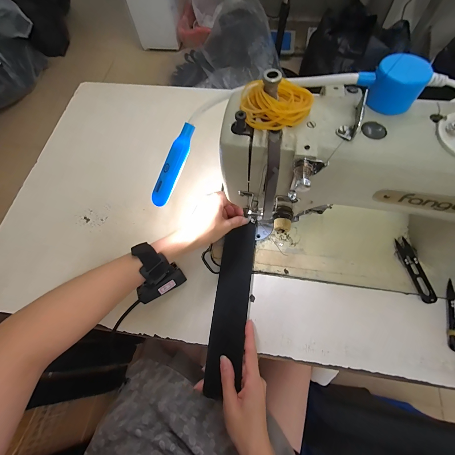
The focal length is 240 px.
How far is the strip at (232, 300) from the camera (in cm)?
36.6
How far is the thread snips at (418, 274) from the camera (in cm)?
36.7
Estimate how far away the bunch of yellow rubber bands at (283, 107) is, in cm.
20.8
